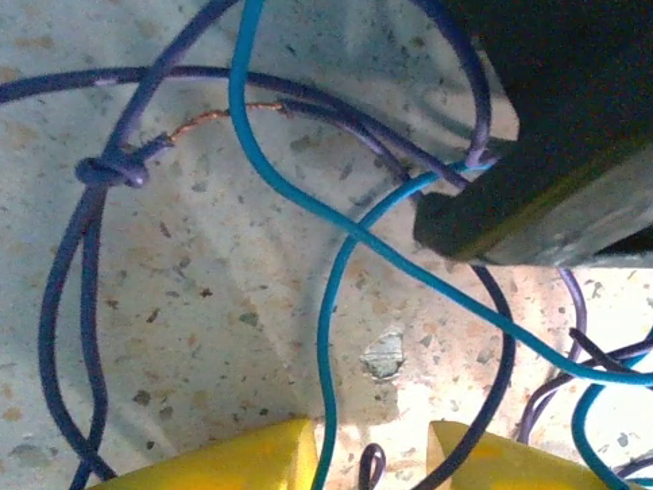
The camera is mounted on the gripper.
> In this picture, how far from the camera is the knot at pixel (112, 173)? I need it in cm. No need to be exact.
It's 6 centimeters away.
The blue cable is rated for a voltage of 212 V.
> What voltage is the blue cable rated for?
The blue cable is rated for 212 V.
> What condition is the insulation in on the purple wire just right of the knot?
Stripped, exposing bare copper
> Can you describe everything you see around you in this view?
Purple and blue cables loop across a pale speckled floor, and one purple cable on the left is tied in a knot next to a stretch of bare copper wire. A dark, blocky object juts in from the upper right. Two yellow gripper fingers show along the bottom edge.
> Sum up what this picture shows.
Your yellow gripper fingers are over a speckled floor strewn with purple and blue cables, one of them knotted, beside a dark object.
> Distance of point (583, 370) from the lens? I need it in cm. No need to be exact.
7 centimeters, roughly.
